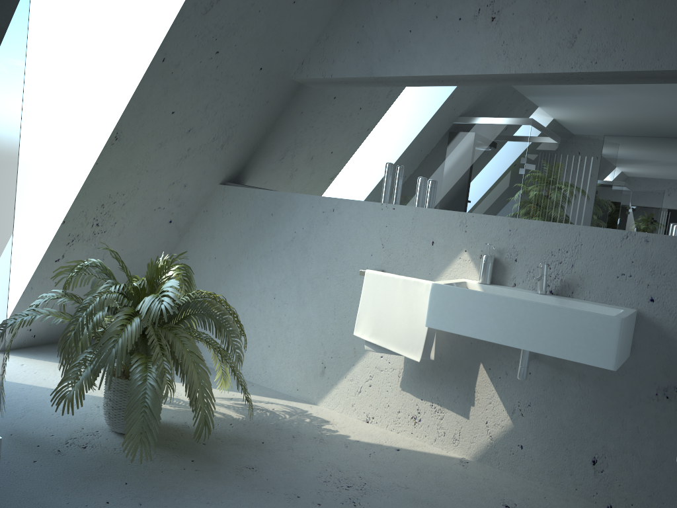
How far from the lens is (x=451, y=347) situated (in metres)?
3.00

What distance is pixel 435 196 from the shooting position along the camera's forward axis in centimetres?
318

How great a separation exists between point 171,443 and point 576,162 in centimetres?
231

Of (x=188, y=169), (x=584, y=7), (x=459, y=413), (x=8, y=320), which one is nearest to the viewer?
(x=8, y=320)

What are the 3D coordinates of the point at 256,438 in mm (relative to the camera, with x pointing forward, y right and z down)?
(2893, -403, 909)

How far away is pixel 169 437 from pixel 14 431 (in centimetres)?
68

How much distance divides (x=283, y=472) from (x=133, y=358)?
81 centimetres

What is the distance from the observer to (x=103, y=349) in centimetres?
238

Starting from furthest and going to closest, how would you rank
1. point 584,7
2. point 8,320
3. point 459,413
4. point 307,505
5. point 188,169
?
point 188,169
point 459,413
point 584,7
point 8,320
point 307,505

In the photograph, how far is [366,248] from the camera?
129 inches

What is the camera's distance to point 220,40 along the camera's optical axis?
3026mm

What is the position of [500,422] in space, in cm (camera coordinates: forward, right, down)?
(286, 79, 82)

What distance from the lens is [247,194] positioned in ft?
12.3

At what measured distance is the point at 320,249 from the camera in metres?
3.45

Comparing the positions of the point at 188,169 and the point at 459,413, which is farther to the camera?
the point at 188,169

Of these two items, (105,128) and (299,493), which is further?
(105,128)

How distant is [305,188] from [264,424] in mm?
1440

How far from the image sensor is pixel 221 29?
2979mm

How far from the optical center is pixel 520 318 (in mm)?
2410

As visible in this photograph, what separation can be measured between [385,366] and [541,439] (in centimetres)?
87

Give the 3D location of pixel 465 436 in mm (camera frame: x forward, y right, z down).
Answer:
(2963, 640, 921)

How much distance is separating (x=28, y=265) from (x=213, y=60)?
1644 mm

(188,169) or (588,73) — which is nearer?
(588,73)
